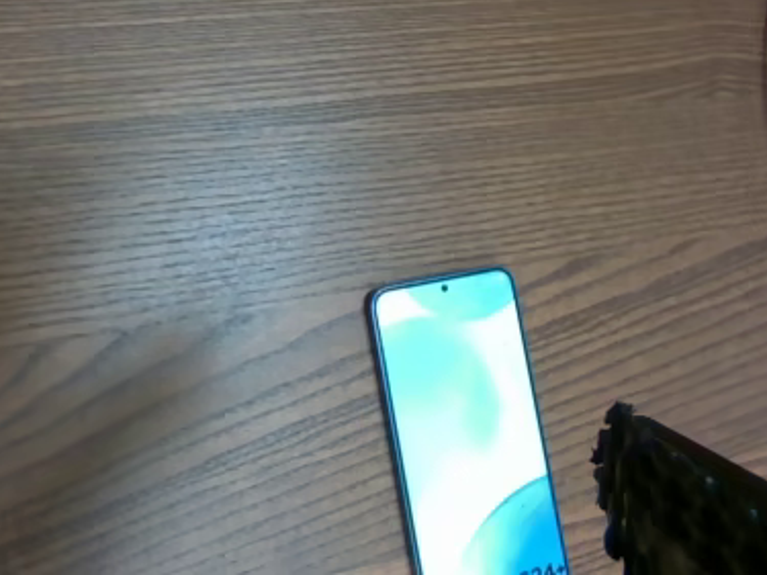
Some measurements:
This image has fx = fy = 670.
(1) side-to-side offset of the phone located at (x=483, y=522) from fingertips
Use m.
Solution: right 0.089
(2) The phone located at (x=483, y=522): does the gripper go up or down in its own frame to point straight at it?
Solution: down
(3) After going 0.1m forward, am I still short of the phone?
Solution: yes
